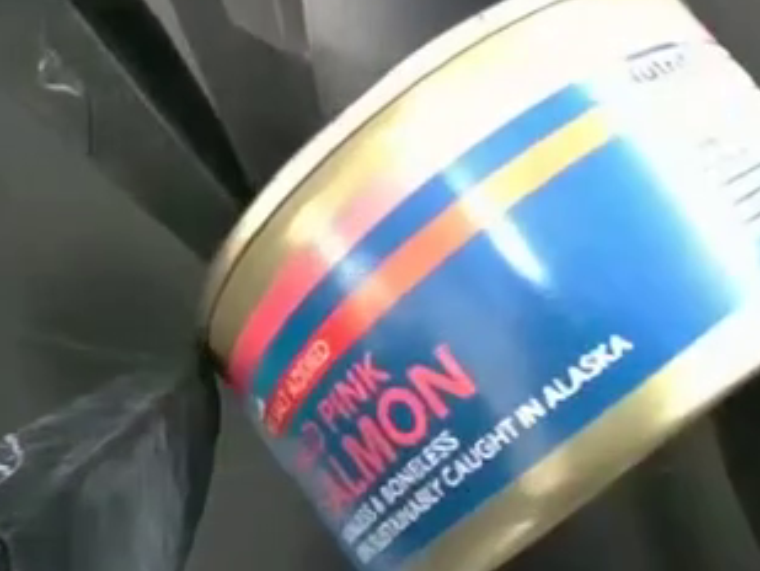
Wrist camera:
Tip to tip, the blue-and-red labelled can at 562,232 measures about 7.4cm.
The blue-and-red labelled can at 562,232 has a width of 4.8cm.
